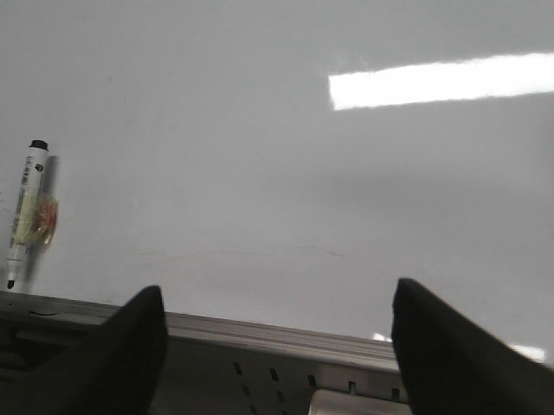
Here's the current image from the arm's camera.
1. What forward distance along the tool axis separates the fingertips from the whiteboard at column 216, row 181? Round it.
Approximately 24 cm.
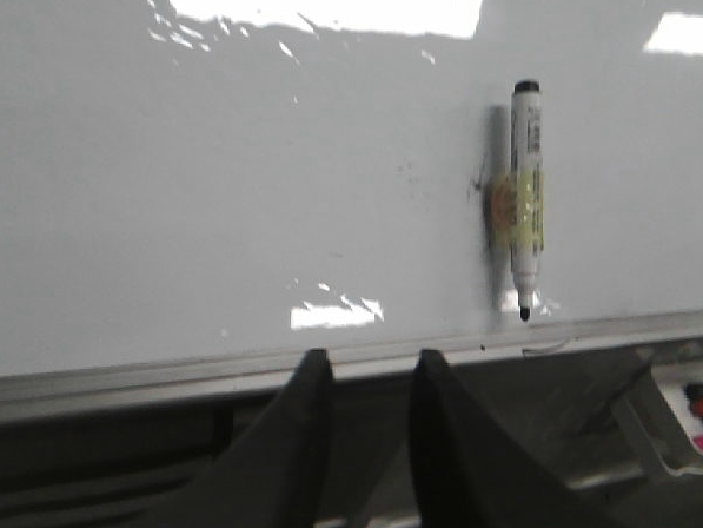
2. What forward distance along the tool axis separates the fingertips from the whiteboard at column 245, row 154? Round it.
Approximately 17 cm.
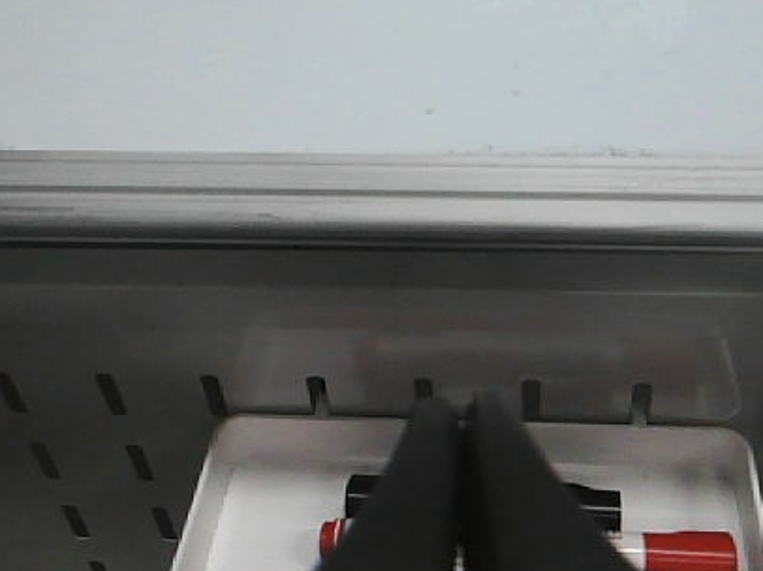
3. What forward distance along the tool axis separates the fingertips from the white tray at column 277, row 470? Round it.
Approximately 20 cm.
